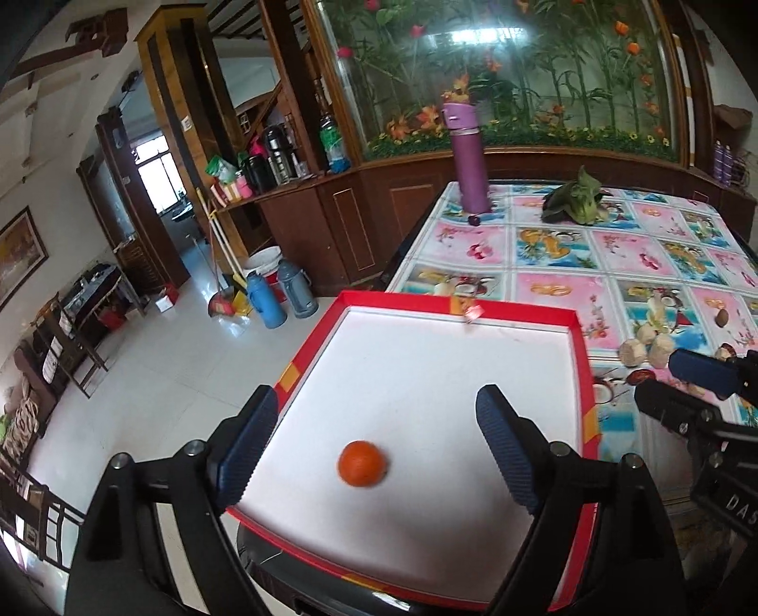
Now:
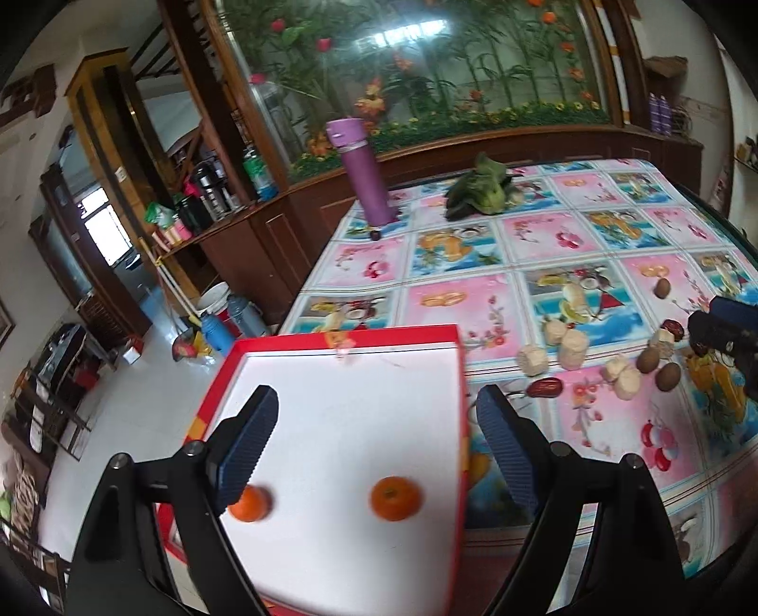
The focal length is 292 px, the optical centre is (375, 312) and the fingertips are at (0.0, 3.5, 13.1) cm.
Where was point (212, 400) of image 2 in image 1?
[309, 349]
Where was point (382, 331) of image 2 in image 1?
[510, 305]
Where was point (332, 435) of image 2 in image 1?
[454, 400]
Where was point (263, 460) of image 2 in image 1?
[374, 419]
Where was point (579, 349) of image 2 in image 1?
[669, 350]
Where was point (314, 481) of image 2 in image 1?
[438, 444]
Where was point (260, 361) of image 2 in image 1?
[365, 317]
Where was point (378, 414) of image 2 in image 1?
[505, 382]
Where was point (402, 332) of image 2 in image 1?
[528, 309]
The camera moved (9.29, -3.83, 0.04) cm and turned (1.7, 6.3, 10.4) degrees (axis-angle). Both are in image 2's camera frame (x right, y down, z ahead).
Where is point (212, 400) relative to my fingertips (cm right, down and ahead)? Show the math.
Same point in image 1: (309, 349)
Lens distortion: too large to triangulate
Estimated depth ≈ 27.6 cm
Right of the camera ≈ -18.1 cm
Down from the camera ≈ 9.8 cm
Offset = (right, down, depth) − fingertips = (-18.1, 9.8, 27.6) − (0.0, 3.5, 13.1) = (-18.1, 6.3, 14.5) cm
Between the fingers? no
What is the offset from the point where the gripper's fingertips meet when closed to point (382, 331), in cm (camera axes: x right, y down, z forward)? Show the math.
Same point in image 1: (510, 305)
Lens distortion: too large to triangulate
Estimated depth ≈ 27.9 cm
Right of the camera = (x − centre x) × depth / focal length = (382 − 375) × 27.9 / 292 = 0.7 cm
Down from the camera = (y − centre y) × depth / focal length = (331 − 312) × 27.9 / 292 = 1.8 cm
Offset = (right, down, depth) − fingertips = (0.7, 1.8, 27.9) − (0.0, 3.5, 13.1) = (0.7, -1.7, 14.8) cm
Between the fingers? no
